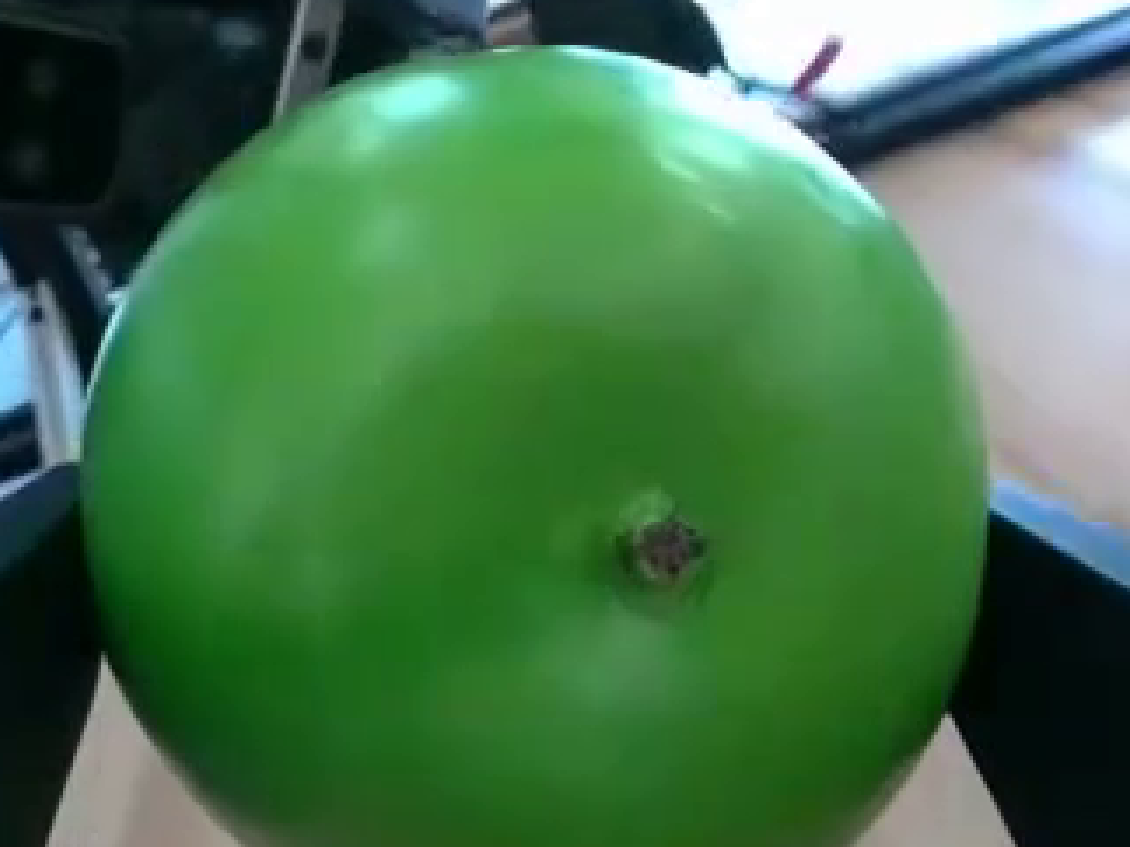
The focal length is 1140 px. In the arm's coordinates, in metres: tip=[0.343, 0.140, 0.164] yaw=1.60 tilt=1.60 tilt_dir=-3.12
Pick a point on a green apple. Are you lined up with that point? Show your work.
Green apple: at (526, 533)
Spot straight below the gripper: below the image
Error right in the image ≈ 0.001 m
Error up in the image ≈ -0.030 m (as if seen from straight overhead; perspective puts the point's pixel above the landing spot)
Image right, in the arm's axes = (cos(yaw), sin(yaw)) = (cos(1.60), sin(1.60)) = (-0.029, 1.000)
Image up, in the arm's axes = (-sin(yaw), cos(yaw)) = (-1.000, -0.029)
Move = error right * image right + error up * image up = 0.001 * (-0.029, 1.000) + (-0.030) * (-1.000, -0.029) = (0.030, 0.002) m
Goal = tip + move = (0.343, 0.140) + (0.030, 0.002) = (0.373, 0.142) m
Length of the move = sqrt(0.030^2 + 0.002^2) = 0.030 m
Lined up (within 0.02 m)? 0.030 >= 0.02, so no
